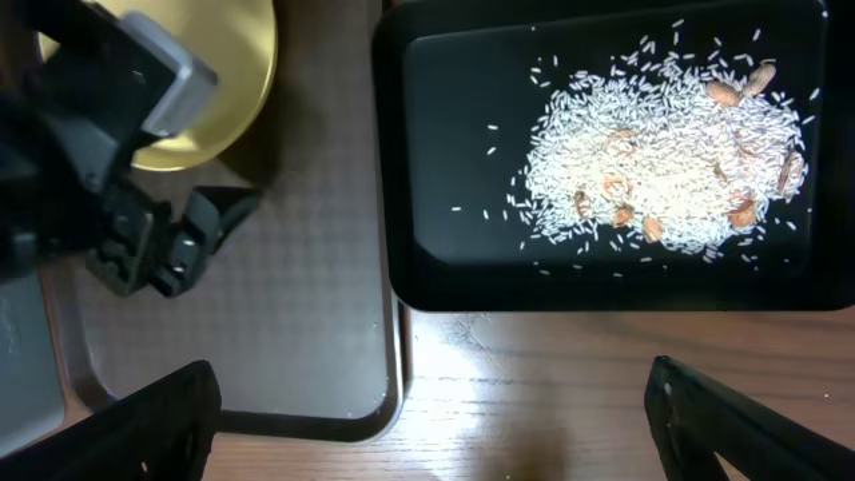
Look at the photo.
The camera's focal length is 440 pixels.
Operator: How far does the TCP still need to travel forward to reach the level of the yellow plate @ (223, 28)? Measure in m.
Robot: 0.269m.
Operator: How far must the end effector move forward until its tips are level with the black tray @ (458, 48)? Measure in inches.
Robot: 9.3in more.
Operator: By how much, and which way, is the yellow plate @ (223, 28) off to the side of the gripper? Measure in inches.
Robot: Roughly 5.7in to the left for the yellow plate @ (223, 28).
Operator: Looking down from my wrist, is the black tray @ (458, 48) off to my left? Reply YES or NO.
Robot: NO
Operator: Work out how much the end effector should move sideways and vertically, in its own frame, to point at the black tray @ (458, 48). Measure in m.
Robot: The sideways and vertical offset from the gripper's axis to the black tray @ (458, 48) is 0.021m to the right and 0.067m up.
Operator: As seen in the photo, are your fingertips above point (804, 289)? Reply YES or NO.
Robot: NO.
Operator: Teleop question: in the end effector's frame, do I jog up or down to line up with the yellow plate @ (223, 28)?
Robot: In the gripper's frame, the vertical direction toward the yellow plate @ (223, 28) is up.
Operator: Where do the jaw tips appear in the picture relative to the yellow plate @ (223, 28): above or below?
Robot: The jaw tips appear below the yellow plate @ (223, 28) in the picture.
